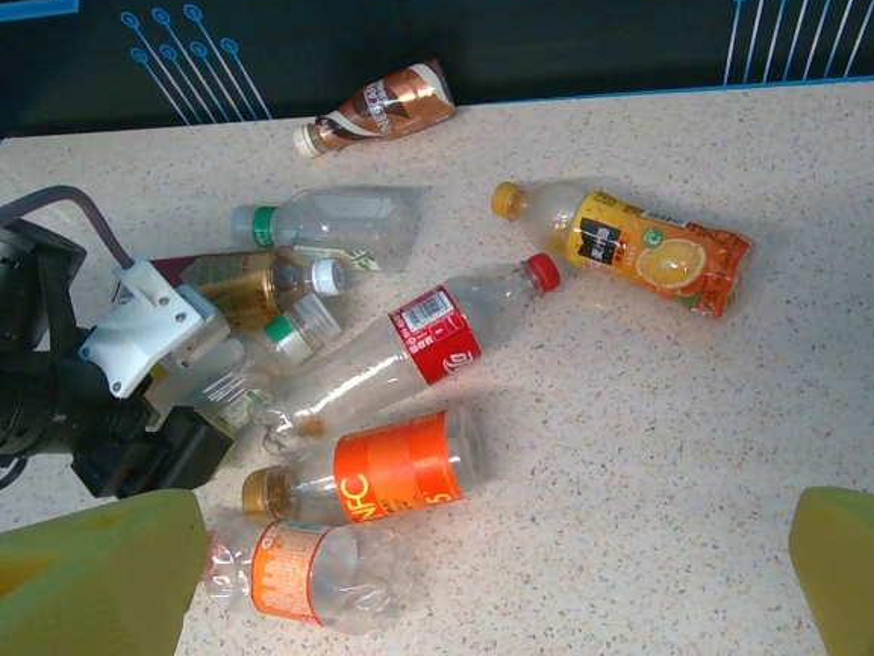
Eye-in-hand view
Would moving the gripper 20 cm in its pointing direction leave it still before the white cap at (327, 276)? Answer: yes
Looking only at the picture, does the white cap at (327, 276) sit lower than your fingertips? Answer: no
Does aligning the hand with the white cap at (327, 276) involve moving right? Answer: no
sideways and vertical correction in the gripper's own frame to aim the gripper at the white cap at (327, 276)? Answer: left by 13.0 cm and down by 12.2 cm
